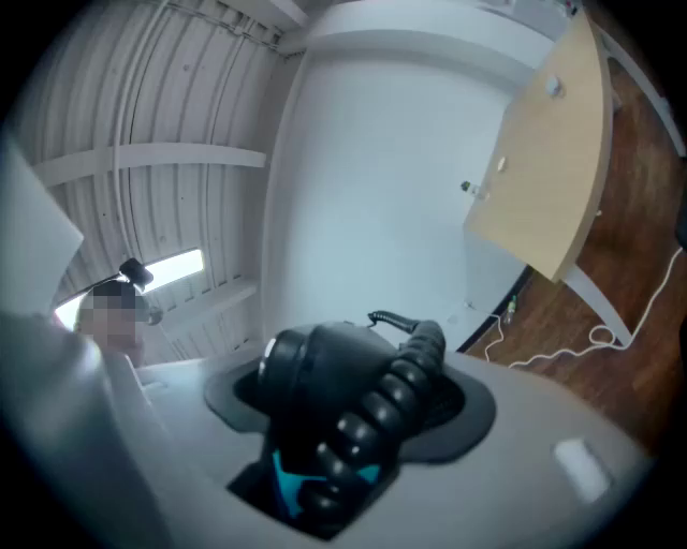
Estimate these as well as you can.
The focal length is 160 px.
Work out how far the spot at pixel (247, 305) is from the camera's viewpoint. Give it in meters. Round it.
2.39 meters
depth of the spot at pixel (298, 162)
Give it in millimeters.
1336 millimeters
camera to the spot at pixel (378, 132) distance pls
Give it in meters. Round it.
0.99 meters
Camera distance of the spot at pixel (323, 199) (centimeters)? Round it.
138 centimeters
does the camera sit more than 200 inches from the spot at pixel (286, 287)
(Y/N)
N
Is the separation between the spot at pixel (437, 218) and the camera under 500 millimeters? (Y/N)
N
